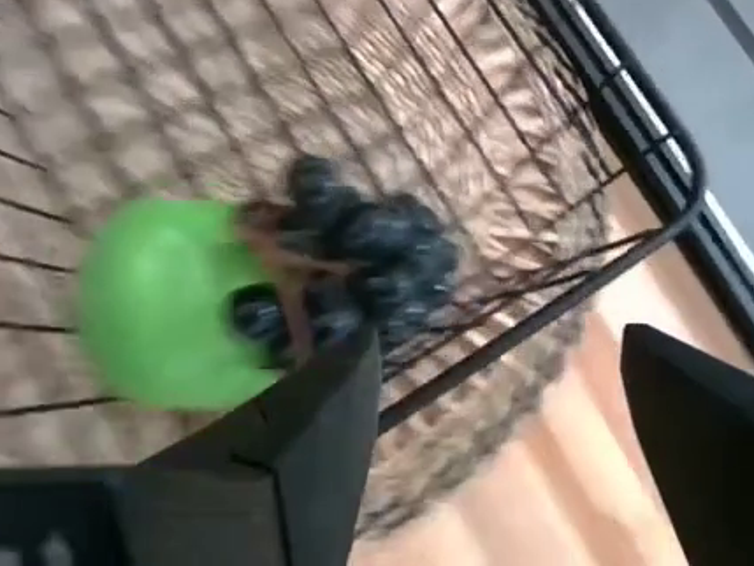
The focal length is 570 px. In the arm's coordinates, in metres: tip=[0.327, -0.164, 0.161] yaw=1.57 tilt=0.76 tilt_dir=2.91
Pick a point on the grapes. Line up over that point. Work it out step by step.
Grapes: at (359, 250)
Where the gripper would land: (402, 416)
Gap right in the picture ≈ -0.026 m
Gap up in the picture ≈ 0.054 m
Picture right, in the arm's axes = (cos(yaw), sin(yaw)) = (cos(1.57), sin(1.57)) = (0.001, 1.000)
Picture up, in the arm's axes = (-sin(yaw), cos(yaw)) = (-1.000, 0.001)
Move = gap right * picture right + gap up * picture up = -0.026 * (0.001, 1.000) + 0.054 * (-1.000, 0.001) = (-0.054, -0.026) m
New position = tip + move = (0.327, -0.164) + (-0.054, -0.026) = (0.273, -0.190) m
Distance to move = sqrt((-0.054)^2 + (-0.026)^2) = 0.060 m
Lined up already (within 0.02 m)? 0.060 >= 0.02, so no
